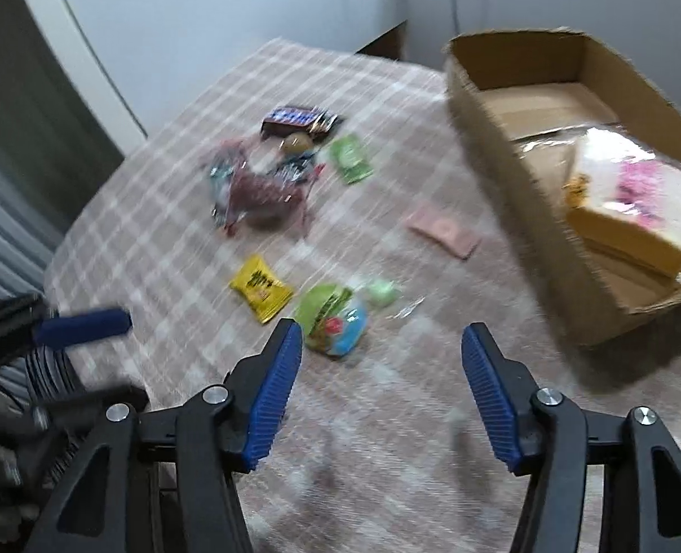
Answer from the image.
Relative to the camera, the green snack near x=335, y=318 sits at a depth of nineteen centimetres.
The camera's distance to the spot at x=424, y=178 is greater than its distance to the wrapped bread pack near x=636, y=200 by ten centimetres.
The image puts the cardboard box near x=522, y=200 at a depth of eighteen centimetres.
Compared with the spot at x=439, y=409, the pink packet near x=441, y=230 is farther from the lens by five centimetres.
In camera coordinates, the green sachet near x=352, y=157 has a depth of twenty-six centimetres.
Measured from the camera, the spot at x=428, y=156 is twenty-five centimetres away.
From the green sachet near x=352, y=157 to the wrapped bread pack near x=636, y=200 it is twenty-one centimetres.
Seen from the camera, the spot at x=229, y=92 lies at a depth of thirty-seven centimetres.
